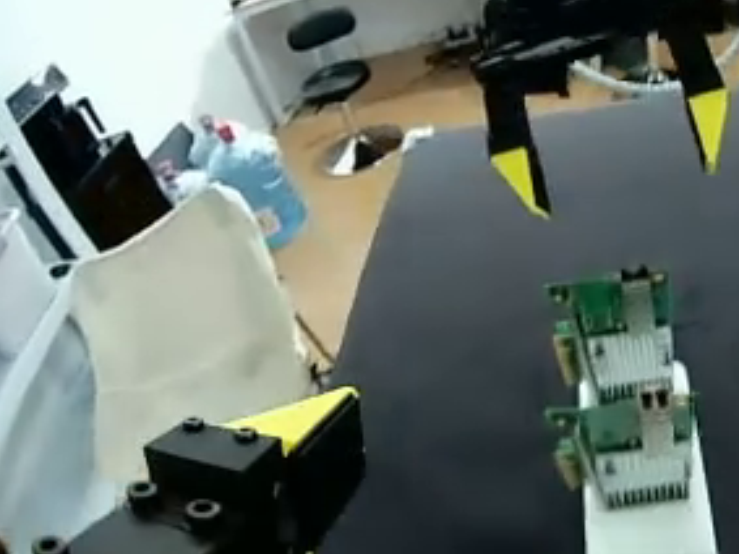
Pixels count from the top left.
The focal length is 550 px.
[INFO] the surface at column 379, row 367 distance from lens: 48 cm.
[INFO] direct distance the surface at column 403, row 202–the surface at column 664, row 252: 31 cm.
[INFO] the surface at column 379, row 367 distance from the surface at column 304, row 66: 303 cm.
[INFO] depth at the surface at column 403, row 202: 64 cm.
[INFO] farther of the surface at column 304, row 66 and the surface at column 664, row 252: The surface at column 304, row 66.
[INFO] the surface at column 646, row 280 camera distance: 25 cm.
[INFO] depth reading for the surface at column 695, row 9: 22 cm.
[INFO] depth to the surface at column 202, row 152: 212 cm.
